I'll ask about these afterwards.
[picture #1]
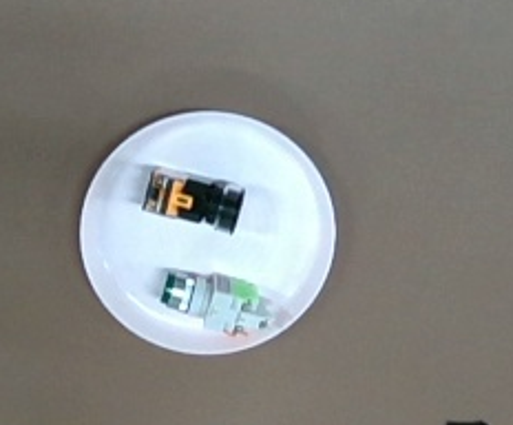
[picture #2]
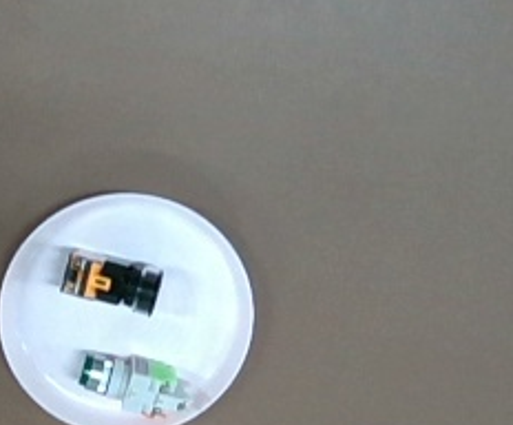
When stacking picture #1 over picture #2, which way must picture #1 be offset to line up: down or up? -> down
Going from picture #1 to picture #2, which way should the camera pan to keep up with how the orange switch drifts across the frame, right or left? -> left
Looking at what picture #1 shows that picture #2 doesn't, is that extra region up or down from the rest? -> down
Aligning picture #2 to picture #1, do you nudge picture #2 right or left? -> right
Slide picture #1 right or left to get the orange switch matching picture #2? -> left
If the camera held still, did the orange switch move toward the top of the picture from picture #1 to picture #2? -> no
